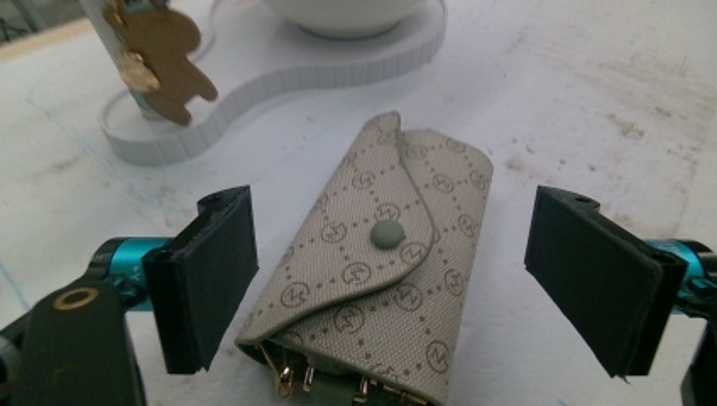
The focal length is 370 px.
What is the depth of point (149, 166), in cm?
17.9
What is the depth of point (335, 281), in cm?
10.7
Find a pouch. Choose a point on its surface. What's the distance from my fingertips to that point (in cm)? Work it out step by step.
Where the fingertips would meet: at (389, 227), depth ≈ 11.4 cm
Pouch: at (352, 325), depth ≈ 10.3 cm
Ahead = object depth - fingertip depth = 10.3 - 11.4 = -1.1 cm
Right of the fingertips ≈ -1.1 cm
Down from the fingertips ≈ 2.7 cm
Straight-line distance = √(ahead² + right² + down²) = √((-1.1)² + (-1.1)² + 2.7²) = 3.1 cm
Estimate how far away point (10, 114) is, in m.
0.204
